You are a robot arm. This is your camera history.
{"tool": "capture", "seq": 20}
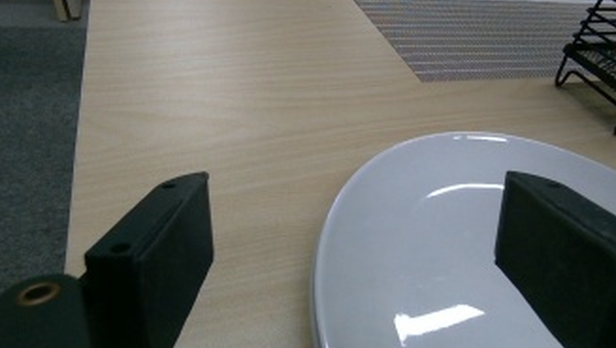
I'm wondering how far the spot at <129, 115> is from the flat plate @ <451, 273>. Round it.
About 7 inches apart.
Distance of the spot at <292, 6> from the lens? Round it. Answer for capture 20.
14 inches, roughly.
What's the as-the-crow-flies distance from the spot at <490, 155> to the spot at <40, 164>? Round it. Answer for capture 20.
Close to 45 inches.
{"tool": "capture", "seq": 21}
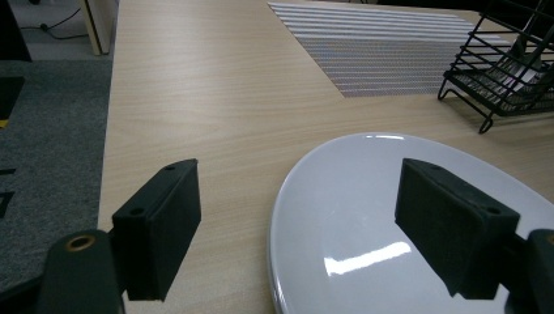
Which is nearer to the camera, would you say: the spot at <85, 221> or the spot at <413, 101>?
The spot at <413, 101> is closer.
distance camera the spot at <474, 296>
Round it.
The depth is 3 inches.
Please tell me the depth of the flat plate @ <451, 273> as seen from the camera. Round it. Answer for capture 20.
Maybe 7 inches.
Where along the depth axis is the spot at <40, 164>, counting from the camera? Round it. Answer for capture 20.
Depth: 41 inches.
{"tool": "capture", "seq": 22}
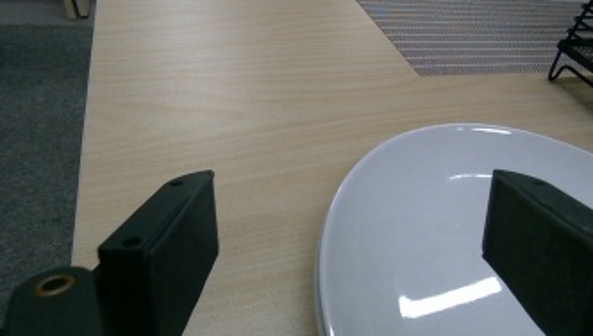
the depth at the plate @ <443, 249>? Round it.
Estimated at 7 inches.
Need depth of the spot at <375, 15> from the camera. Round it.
It's about 14 inches away.
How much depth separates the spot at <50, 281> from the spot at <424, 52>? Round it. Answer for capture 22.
About 10 inches further away.
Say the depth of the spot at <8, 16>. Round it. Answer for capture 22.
Looks like 59 inches.
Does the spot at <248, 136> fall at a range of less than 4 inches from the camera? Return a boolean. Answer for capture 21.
false
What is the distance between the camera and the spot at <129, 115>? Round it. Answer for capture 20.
That's 9 inches.
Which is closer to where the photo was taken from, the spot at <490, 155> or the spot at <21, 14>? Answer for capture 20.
The spot at <490, 155> is nearer the lens.
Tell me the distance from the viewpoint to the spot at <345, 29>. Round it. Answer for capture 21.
I'd say 18 inches.
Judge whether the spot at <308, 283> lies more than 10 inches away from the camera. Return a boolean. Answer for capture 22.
false
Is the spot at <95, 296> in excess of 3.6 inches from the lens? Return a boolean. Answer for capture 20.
false
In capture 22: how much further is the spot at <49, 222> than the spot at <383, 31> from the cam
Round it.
Something like 23 inches.
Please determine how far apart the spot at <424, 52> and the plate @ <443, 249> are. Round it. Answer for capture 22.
I get 8 inches.
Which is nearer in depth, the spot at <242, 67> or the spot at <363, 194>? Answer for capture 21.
The spot at <363, 194> is nearer.
